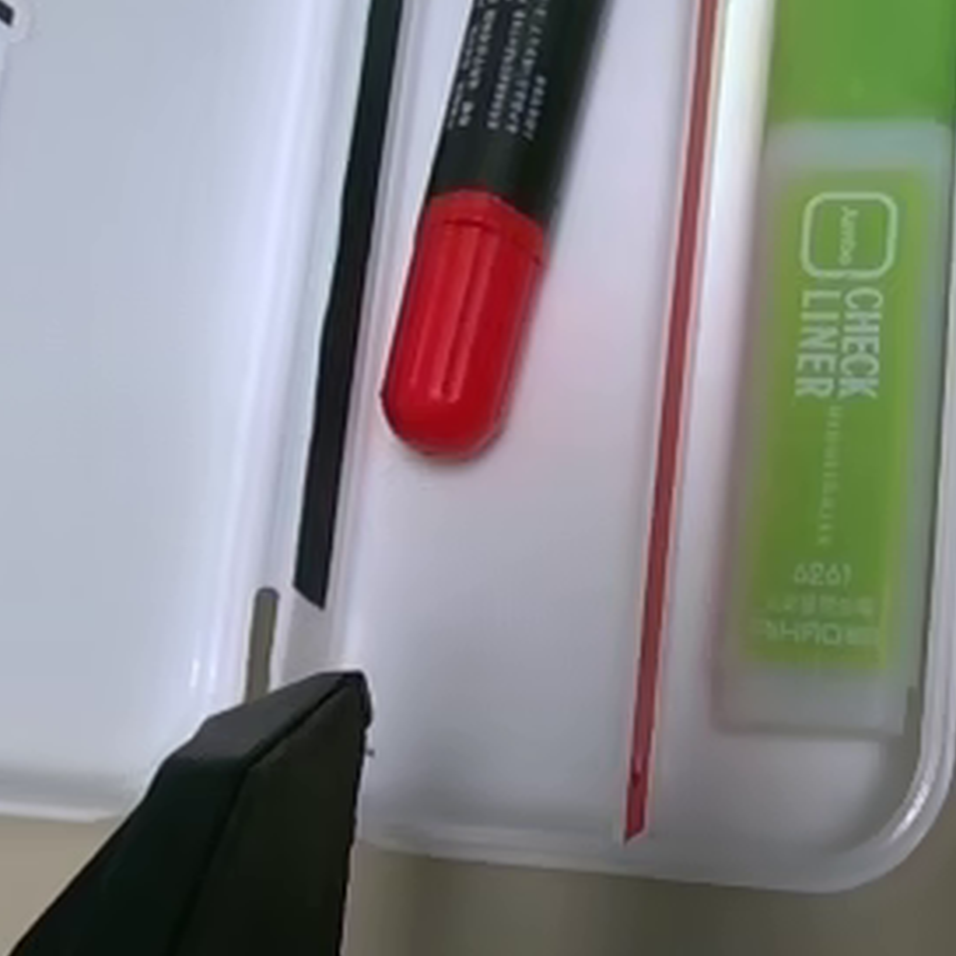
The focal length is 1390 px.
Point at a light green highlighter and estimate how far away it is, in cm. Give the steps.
Pixel: (849, 341)
Edges: (754, 283), (946, 297)
Apparent span = √((946 - 754)² + (297 - 283)²) = 193 px
Physical span ≈ 2.4 cm
Distance from the camera = focal length · physical span / apparent span = 1390 · 2.4 / 193 = 17.3 cm
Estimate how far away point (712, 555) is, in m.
0.178
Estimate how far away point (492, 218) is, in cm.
17.9
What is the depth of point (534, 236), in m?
0.182
